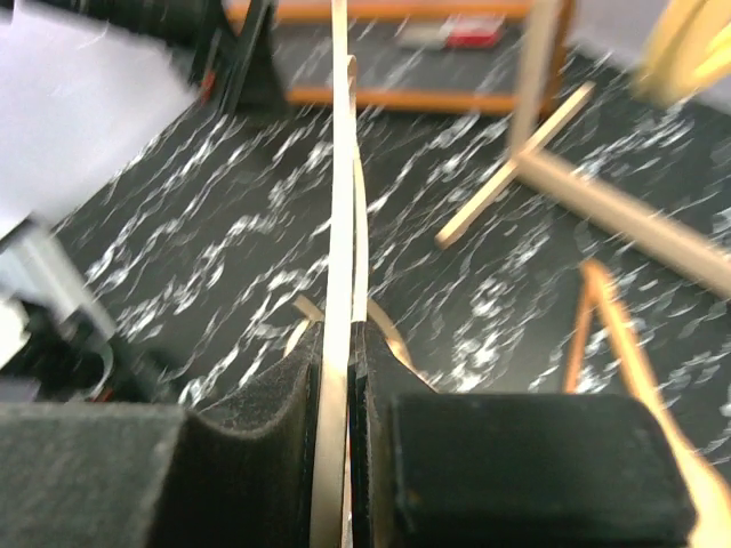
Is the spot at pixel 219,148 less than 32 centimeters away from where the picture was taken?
no
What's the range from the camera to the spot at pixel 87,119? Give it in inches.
26.2 inches
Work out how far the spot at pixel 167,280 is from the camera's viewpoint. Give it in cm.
60.8 centimeters
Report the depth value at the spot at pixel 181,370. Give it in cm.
55.2 centimeters
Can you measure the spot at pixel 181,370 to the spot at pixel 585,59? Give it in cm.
66.8 centimeters
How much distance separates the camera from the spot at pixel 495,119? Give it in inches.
23.4 inches
